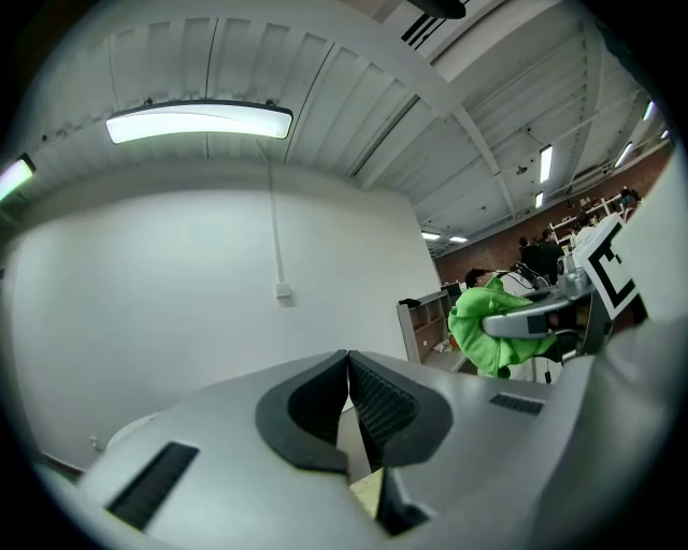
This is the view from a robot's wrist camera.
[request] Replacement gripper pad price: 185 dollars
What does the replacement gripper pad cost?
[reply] 185 dollars
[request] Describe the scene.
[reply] A fisheye view shows an indoor room with a large white wall, a ribbed ceiling and bright strip lights. A grey gripper with black fingers fills the foreground, and on the right another grey robotic arm is by a green cloth. Shelves and a reddish-brown wall are visible in the background.
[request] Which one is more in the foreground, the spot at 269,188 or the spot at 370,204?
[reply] The spot at 269,188
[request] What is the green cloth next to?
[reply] A grey robotic gripper arm
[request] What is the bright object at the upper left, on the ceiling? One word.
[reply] Light
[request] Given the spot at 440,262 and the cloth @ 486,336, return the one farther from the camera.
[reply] The spot at 440,262
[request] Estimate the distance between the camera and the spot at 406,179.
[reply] ~1.94m
